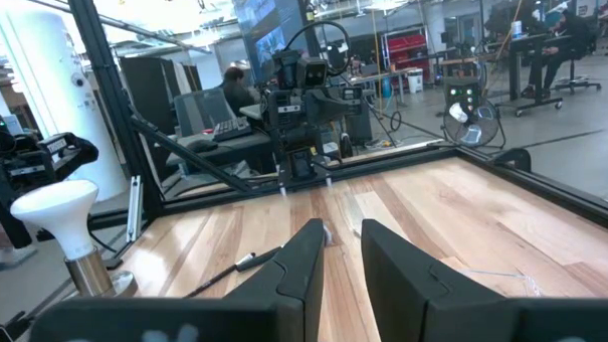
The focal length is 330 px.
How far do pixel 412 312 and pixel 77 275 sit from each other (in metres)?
0.490

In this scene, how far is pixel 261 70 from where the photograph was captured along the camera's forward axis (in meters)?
1.431

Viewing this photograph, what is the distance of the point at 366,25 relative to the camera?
4.376m

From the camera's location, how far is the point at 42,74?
3.764 meters

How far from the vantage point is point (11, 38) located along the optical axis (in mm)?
3563

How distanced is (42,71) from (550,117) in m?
5.928

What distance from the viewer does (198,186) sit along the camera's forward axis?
0.924 meters

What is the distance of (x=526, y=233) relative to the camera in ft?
1.379

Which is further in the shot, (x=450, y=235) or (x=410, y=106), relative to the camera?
(x=410, y=106)

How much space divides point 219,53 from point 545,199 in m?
4.683

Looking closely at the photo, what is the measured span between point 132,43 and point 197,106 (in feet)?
7.099

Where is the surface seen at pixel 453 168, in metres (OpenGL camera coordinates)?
(0.320, 0.006, -0.690)

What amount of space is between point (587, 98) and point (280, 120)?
16.226 feet

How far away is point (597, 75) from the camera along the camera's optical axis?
13.274 feet

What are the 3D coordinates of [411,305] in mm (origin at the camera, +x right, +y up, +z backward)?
(22, -27, -66)

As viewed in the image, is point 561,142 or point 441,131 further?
point 441,131

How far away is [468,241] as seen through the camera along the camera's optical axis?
1.411ft

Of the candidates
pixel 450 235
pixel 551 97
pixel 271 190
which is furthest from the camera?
pixel 551 97

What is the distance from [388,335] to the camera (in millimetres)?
80

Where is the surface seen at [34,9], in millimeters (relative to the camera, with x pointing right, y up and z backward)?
(-2994, 1794, -3695)

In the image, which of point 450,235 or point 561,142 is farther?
point 561,142

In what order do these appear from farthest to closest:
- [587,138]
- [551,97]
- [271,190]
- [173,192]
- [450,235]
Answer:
[551,97] → [587,138] → [173,192] → [271,190] → [450,235]

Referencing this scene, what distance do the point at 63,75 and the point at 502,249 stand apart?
483.0 centimetres
